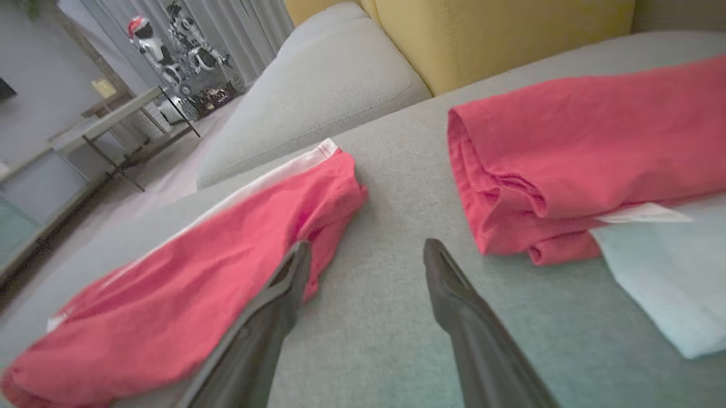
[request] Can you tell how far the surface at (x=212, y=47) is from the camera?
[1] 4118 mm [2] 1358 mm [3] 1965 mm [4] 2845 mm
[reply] 4
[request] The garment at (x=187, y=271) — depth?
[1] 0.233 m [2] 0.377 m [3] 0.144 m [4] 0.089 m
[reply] 1
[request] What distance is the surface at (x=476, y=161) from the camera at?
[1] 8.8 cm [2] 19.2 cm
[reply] 2
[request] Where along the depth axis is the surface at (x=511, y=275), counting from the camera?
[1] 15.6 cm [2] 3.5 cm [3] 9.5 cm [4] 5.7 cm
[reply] 1
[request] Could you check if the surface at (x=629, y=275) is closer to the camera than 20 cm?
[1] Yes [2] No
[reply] 1
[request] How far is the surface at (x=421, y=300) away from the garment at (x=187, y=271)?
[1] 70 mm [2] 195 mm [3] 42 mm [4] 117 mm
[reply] 2
